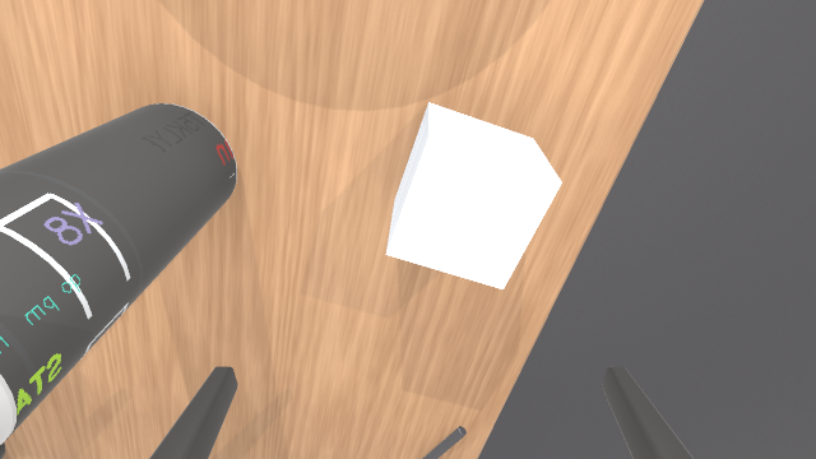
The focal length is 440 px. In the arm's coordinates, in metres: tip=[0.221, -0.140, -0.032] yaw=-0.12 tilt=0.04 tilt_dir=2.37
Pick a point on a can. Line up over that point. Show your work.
Can: at (96, 237)
Going straight down, the gripper lands at: (422, 233)
Error right in the image ≈ -0.087 m
Error up in the image ≈ 0.023 m
Image right, in the arm's axes = (cos(yaw), sin(yaw)) = (cos(-0.12), sin(-0.12)) = (0.993, -0.120)
Image up, in the arm's axes = (-sin(yaw), cos(yaw)) = (0.120, 0.993)
Move = error right * image right + error up * image up = -0.087 * (0.993, -0.120) + 0.023 * (0.120, 0.993) = (-0.084, 0.033) m
Target = tip + move = (0.221, -0.140) + (-0.084, 0.033) = (0.137, -0.107) m
Distance to move = sqrt((-0.084)^2 + 0.033^2) = 0.090 m
Lined up to begin with (within 0.02 m)? 0.090 >= 0.02, so no
